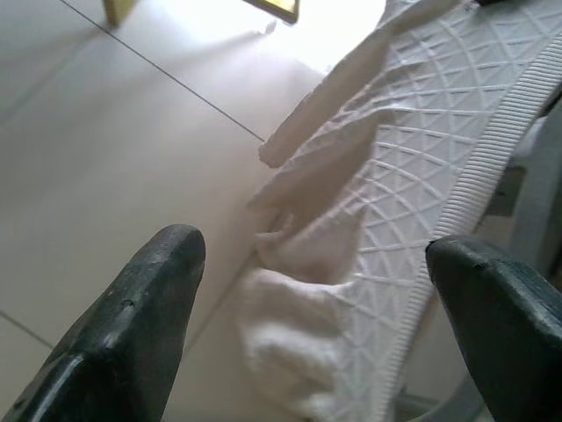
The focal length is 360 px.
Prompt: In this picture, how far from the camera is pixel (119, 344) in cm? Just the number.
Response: 5.7

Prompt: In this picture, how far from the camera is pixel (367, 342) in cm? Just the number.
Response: 20.1

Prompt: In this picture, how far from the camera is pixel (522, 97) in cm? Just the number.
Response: 18.9

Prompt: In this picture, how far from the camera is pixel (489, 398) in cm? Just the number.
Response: 7.3

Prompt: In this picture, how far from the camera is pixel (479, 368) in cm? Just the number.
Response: 7.6

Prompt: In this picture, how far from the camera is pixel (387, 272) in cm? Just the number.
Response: 20.8

